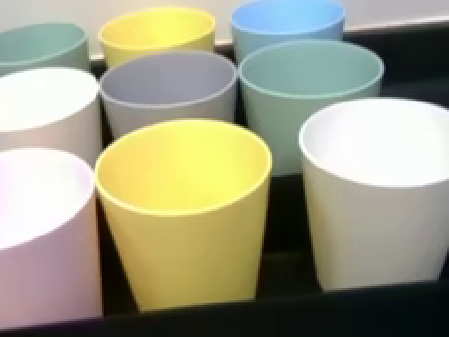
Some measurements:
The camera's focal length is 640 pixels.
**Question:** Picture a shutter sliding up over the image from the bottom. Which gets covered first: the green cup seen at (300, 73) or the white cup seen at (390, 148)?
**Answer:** the white cup

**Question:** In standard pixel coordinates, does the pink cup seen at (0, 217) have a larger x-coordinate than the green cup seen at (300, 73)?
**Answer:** no

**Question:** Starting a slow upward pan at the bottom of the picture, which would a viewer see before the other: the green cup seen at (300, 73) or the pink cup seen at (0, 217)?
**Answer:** the pink cup

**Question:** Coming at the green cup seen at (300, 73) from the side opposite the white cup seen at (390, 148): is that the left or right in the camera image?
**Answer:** left

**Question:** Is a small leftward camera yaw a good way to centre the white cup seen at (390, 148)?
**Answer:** no

